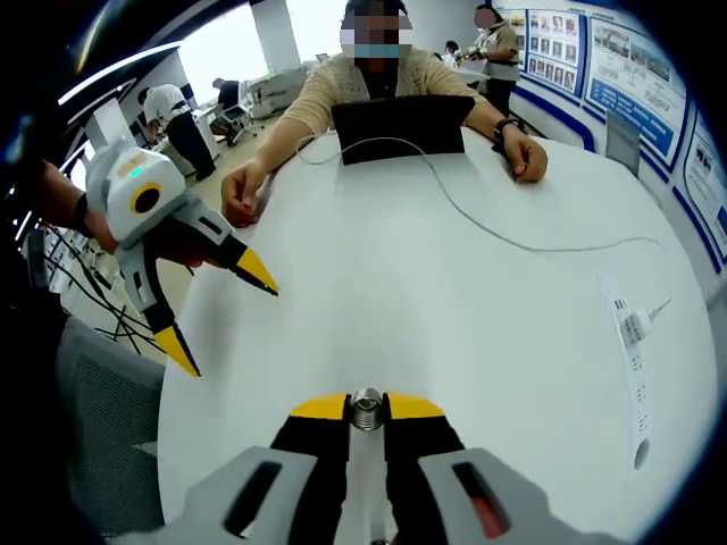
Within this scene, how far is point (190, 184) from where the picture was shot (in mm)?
2297

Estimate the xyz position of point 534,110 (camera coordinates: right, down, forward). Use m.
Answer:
(2.007, -2.061, 1.786)

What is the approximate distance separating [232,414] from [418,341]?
196 millimetres

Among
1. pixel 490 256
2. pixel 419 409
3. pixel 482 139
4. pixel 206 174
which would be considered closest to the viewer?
pixel 419 409

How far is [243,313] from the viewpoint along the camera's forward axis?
0.243 metres

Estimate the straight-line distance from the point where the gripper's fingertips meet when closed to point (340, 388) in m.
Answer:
0.076

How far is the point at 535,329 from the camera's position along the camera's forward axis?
0.191 meters

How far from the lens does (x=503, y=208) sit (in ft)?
0.935

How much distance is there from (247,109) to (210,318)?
3.684 meters

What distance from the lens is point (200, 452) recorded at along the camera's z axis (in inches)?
6.04

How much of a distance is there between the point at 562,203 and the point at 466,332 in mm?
301

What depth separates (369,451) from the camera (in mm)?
157

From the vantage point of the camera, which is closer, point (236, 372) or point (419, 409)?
point (419, 409)

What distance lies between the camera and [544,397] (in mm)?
154

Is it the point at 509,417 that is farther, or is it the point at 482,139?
the point at 482,139

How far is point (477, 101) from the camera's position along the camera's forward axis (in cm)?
40.6

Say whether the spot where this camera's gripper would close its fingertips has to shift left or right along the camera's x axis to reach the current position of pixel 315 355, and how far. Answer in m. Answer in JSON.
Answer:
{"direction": "left", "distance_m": 0.053}

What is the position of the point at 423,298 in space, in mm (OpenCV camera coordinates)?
(53, 16, 228)

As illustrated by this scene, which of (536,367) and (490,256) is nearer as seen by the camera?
(536,367)

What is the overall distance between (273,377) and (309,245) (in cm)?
16.0

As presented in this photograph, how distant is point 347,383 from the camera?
19.2 centimetres

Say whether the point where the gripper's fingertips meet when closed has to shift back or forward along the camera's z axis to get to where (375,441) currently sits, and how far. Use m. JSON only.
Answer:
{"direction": "forward", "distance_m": 0.036}

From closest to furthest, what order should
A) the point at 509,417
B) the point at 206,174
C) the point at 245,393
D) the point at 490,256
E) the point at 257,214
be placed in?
the point at 509,417 → the point at 245,393 → the point at 490,256 → the point at 257,214 → the point at 206,174

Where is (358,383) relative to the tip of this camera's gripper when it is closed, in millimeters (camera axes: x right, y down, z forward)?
(-12, 25, 65)

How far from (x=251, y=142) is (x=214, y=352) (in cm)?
344.5

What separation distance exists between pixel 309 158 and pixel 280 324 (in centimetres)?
35.1

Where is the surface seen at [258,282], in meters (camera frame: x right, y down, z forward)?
(-0.096, 0.001, 0.193)
